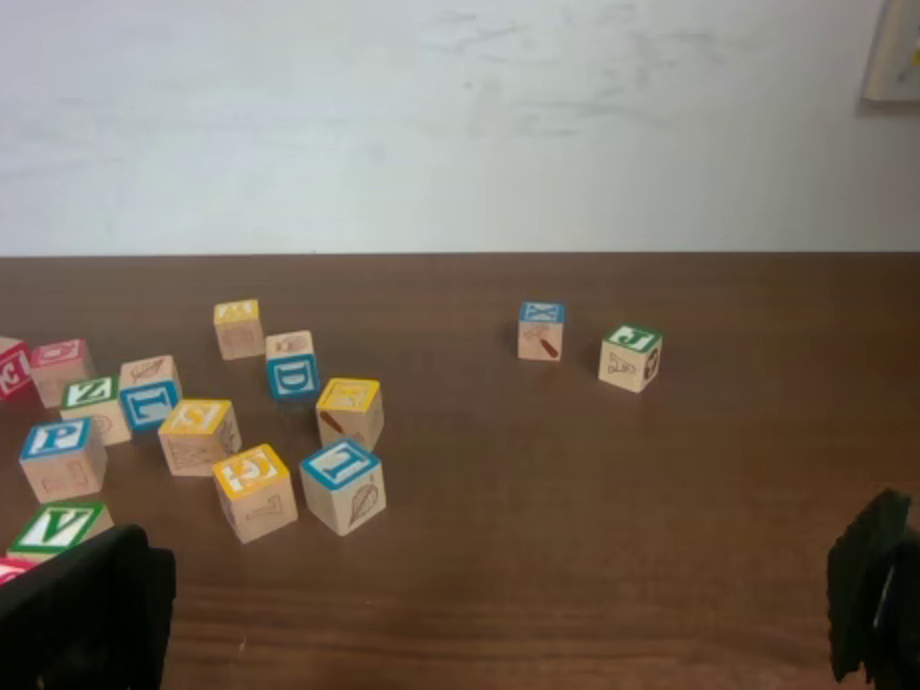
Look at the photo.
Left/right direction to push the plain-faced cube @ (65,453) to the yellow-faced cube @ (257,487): right.
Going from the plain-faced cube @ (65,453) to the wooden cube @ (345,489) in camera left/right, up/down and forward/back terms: 15.1 cm right, 1.2 cm down and 2.4 cm back.
